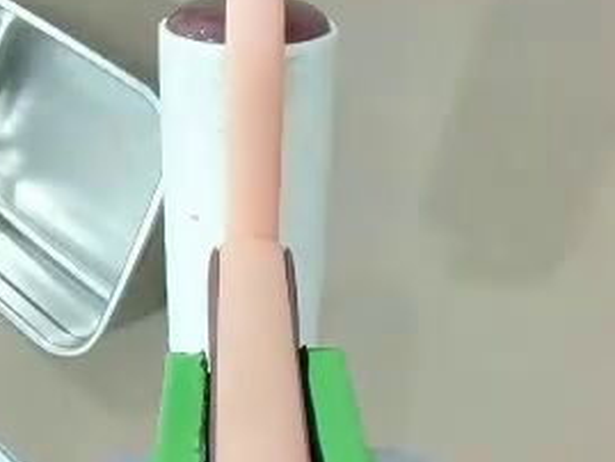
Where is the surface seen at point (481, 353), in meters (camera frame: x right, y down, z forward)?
(0.070, 0.049, 0.326)

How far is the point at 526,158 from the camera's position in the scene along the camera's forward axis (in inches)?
12.26

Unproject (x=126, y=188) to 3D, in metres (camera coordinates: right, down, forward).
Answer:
(-0.088, -0.020, 0.396)

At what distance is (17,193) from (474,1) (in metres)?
0.259

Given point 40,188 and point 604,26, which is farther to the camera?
point 40,188

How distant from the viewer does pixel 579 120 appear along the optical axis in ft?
0.988

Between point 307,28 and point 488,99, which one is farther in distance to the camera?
point 488,99

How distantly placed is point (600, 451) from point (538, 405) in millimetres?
31

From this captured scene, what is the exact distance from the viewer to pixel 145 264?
34.3 cm

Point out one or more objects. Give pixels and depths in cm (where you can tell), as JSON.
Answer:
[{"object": "pan", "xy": [21, 154], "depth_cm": 42.3}, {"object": "roller", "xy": [305, 168]}]

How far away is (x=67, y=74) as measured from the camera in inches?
15.96

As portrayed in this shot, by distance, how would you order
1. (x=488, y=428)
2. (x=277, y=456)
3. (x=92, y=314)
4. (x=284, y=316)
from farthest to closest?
(x=92, y=314), (x=488, y=428), (x=284, y=316), (x=277, y=456)

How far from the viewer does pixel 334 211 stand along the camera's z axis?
1.143 ft

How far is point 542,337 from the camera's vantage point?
0.314 metres

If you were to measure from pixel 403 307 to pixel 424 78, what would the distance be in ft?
0.306

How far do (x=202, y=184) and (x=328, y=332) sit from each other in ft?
0.581

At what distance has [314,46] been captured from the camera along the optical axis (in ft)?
0.591

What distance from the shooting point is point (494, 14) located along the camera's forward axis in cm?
31.2
